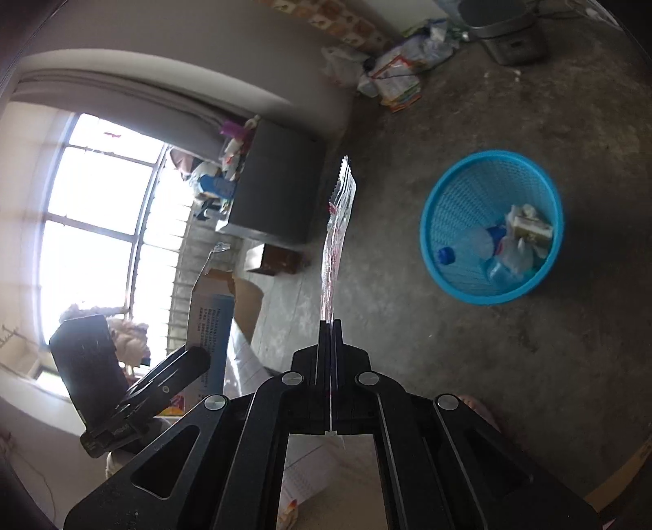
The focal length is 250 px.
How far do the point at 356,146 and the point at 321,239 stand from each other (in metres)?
0.44

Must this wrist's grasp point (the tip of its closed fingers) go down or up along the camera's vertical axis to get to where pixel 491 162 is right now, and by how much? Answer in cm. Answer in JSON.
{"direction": "up", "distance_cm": 21.0}

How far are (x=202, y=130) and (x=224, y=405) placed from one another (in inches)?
58.85

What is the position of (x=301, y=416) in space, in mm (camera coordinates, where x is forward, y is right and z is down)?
(68, -10, 47)

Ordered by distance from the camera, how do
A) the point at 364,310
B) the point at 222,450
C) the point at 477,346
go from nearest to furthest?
the point at 222,450 < the point at 477,346 < the point at 364,310

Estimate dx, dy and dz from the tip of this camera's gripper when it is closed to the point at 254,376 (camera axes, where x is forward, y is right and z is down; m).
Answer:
(0.148, -0.100, 0.100)

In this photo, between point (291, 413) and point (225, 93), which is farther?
point (225, 93)

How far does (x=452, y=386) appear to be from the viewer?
1.597 feet

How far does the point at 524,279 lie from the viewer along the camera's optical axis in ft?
1.14

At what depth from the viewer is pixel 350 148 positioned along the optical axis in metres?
1.04

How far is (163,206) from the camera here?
1846mm

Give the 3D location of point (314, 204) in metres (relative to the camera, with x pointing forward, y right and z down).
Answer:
(1.195, -0.093, -0.307)

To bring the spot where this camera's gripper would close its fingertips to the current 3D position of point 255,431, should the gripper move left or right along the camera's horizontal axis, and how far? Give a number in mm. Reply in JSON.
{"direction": "left", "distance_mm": 22}

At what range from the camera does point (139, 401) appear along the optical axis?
0.10 metres

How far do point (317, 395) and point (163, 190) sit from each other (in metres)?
2.45

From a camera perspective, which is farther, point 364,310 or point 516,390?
point 364,310

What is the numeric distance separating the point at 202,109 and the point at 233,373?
1.37m

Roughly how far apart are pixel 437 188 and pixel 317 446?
42.2 cm

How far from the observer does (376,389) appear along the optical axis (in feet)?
0.24

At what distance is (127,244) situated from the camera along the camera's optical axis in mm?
1763

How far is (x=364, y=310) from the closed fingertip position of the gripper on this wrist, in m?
0.67

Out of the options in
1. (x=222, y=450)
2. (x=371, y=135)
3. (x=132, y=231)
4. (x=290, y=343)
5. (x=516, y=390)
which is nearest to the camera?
(x=222, y=450)

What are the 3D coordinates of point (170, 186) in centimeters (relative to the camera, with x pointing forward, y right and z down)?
(184.4, -149.3, -73.8)

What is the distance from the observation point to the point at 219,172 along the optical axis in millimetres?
1377

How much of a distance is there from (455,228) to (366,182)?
54.2cm

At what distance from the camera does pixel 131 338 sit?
56.36 inches

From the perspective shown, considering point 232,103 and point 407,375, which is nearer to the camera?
point 407,375
